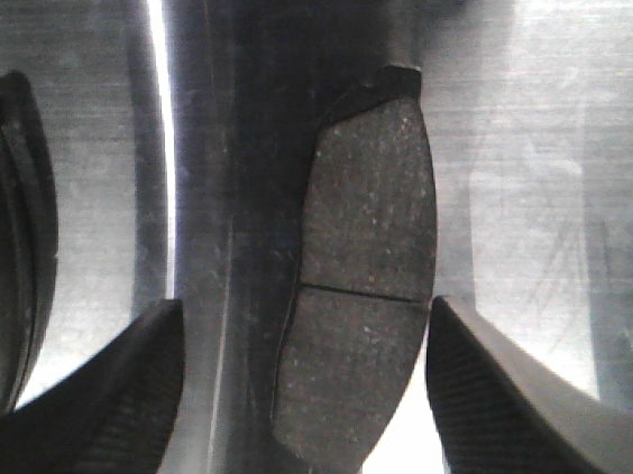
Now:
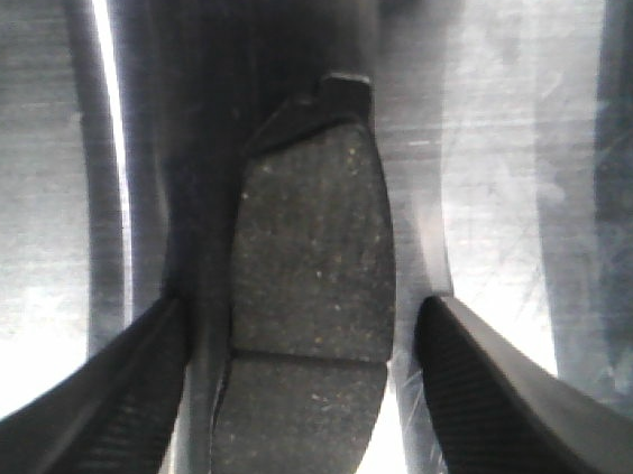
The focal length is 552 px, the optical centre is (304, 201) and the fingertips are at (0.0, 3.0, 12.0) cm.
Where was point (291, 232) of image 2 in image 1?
[353, 185]
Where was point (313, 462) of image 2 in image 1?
[363, 390]
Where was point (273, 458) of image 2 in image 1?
[329, 384]
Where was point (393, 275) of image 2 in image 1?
[435, 225]
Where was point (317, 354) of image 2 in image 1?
[370, 292]
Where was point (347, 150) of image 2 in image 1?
[401, 119]
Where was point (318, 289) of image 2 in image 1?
[373, 235]
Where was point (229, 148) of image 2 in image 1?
[304, 122]
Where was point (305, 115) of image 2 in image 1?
[368, 95]
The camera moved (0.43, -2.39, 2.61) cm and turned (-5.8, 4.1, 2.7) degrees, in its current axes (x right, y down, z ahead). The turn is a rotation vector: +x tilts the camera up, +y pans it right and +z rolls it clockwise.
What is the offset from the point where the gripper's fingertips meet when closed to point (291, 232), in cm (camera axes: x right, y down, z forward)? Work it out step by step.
In image 1: (353, 185)
Lens distortion: small
Corrected for the turn = (353, 185) rotated by (5.8, -4.1, -2.7) degrees = (311, 128)
Parallax in y = 128 - 232 = -104 px
Pixels from centre = 128 - 201 = -73 px
Depth = (focal length * move down - pixels from centre * move ahead) / parallax = (552 * (-2.39) - (-73) * 2.61) / (-104) = (-1319.28 - (-190.53)) / (-104) = -1128.75 / (-104) = 10.9 cm
Right of the camera = (x - centre x) * depth / focal length = (291 - 304) * 10.9 / 552 = -0.3 cm
Down from the camera = (y - centre y) * depth / focal length = (232 - 201) * 10.9 / 552 = 0.6 cm
From the fingertips = (right, down, depth) - fingertips = (-0.3, 0.6, 10.9) - (0.0, 3.0, 12.0) = (-0.3, -2.4, -1.1) cm
Would the fingertips close on that exact spot? no
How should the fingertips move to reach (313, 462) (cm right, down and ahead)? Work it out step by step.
In image 1: (363, 390)
Lens distortion: small
Corrected for the turn = (363, 390) rotated by (5.8, -4.1, -2.7) degrees = (329, 327)
Parallax in y = 327 - 462 = -135 px
Pixels from centre = 327 - 201 = 126 px
Depth = (focal length * move down - pixels from centre * move ahead) / parallax = (552 * (-2.39) - 126 * 2.61) / (-135) = (-1319.28 - 328.86) / (-135) = -1648.14 / (-135) = 12.2 cm
Right of the camera = (x - centre x) * depth / focal length = (313 - 304) * 12.2 / 552 = 0.2 cm
Down from the camera = (y - centre y) * depth / focal length = (462 - 201) * 12.2 / 552 = 5.8 cm
From the fingertips = (right, down, depth) - fingertips = (0.2, 5.8, 12.2) - (0.0, 3.0, 12.0) = (0.2, 2.8, 0.2) cm
Would the fingertips close on that exact spot? no
